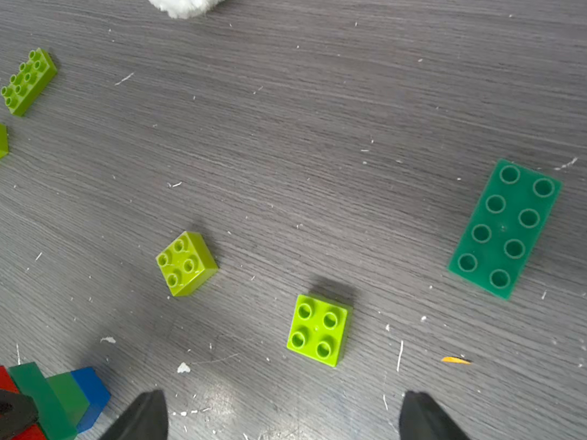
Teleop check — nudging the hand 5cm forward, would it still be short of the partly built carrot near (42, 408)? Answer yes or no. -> Yes.
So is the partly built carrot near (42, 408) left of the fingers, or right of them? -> Left, judging by the image.
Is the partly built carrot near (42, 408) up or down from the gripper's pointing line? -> It's down.
